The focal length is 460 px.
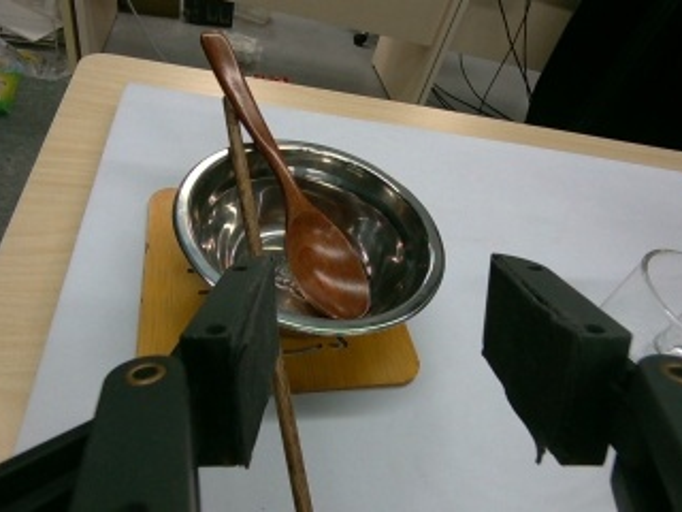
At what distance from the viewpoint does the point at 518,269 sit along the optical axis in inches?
3.65

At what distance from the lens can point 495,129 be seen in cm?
53.7

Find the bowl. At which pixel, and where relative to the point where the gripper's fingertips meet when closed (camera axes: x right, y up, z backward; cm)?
(395, 229), offset (2.2, 2.3, -15.8)

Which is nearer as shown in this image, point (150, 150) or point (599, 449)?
point (599, 449)

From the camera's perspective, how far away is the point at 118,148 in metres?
0.308

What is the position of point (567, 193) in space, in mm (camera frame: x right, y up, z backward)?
(213, 59, -431)

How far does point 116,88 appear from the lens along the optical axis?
39.2cm

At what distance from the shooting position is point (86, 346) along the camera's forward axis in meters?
0.210

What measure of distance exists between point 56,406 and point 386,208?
0.191 metres

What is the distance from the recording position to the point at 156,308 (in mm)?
230

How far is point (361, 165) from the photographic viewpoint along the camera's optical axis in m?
0.279

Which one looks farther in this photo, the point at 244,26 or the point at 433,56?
the point at 244,26

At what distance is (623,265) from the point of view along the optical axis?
0.373 meters

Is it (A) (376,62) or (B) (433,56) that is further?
(A) (376,62)

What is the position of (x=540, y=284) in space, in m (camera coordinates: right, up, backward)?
(0.037, -0.005, -0.086)

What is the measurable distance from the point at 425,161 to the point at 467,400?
0.737ft

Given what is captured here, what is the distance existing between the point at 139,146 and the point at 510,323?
0.296m

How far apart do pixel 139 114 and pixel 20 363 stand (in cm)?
19.9
